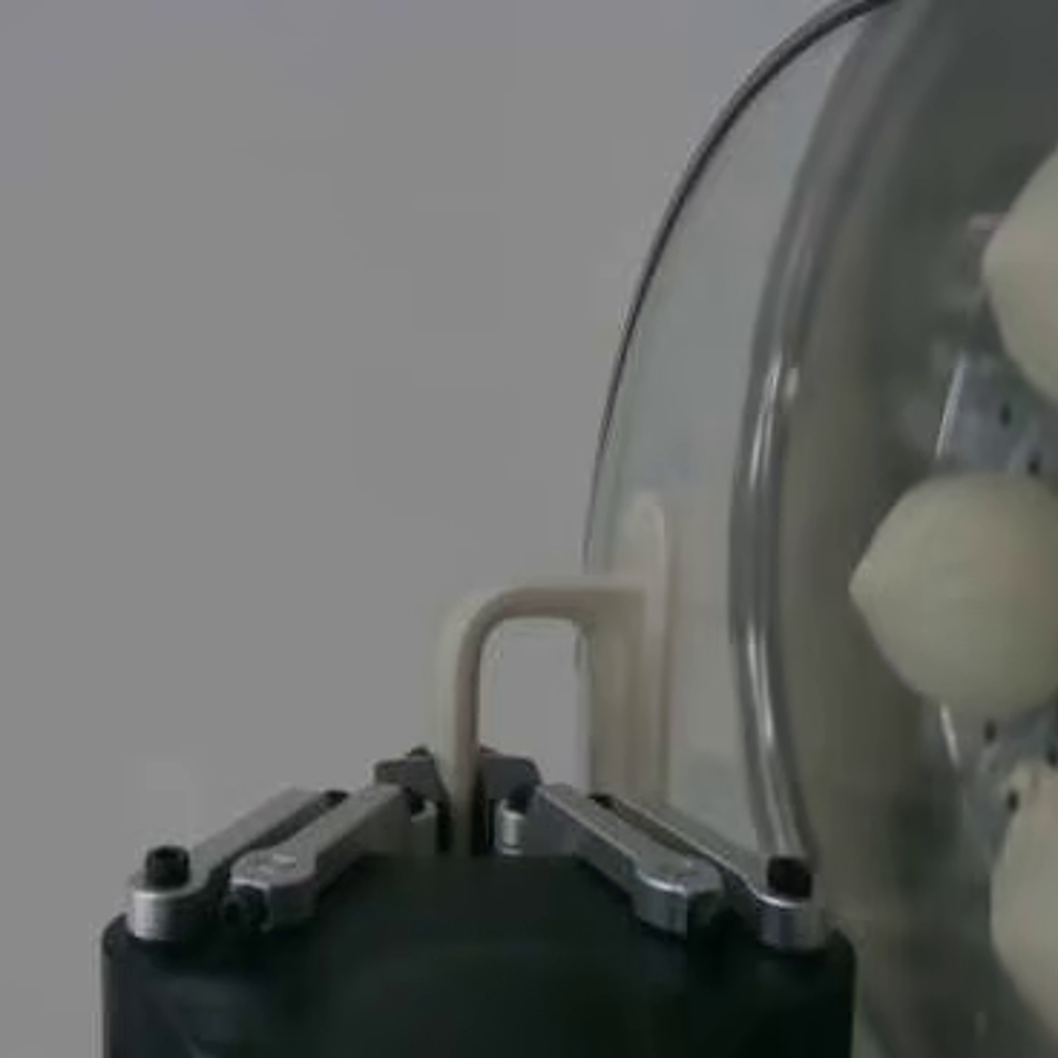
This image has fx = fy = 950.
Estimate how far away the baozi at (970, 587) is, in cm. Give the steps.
Real size ≈ 7.1 cm
Edge pixels: (970, 472), (970, 717)
Size in pixels = 717 − 472 = 245 px
Distance = focal length × real size / size in pixels = 950 × 7.1 / 245 = 27.5 cm
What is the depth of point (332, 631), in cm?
55.4
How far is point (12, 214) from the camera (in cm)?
54.9
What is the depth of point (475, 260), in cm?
53.7
